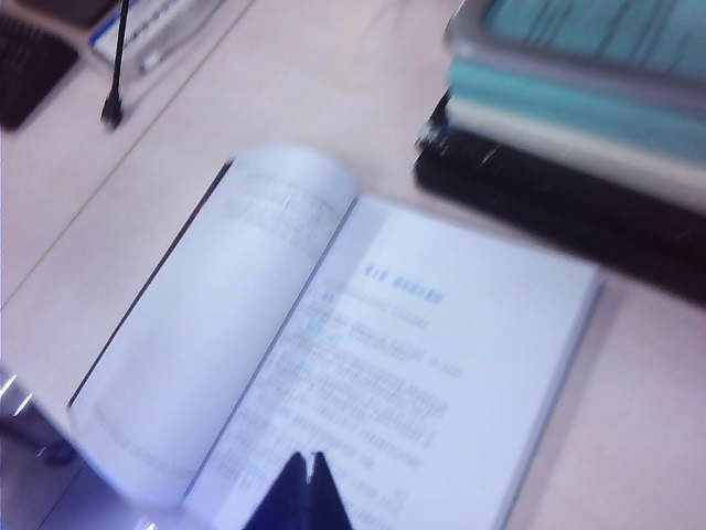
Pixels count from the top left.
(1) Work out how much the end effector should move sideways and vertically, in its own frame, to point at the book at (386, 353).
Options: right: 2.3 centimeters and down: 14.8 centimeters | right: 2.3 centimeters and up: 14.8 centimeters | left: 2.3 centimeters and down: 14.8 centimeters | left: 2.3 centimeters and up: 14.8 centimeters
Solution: right: 2.3 centimeters and down: 14.8 centimeters
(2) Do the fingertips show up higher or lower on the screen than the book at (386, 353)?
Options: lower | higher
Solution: lower
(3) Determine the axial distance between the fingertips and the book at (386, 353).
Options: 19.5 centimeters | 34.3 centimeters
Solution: 19.5 centimeters
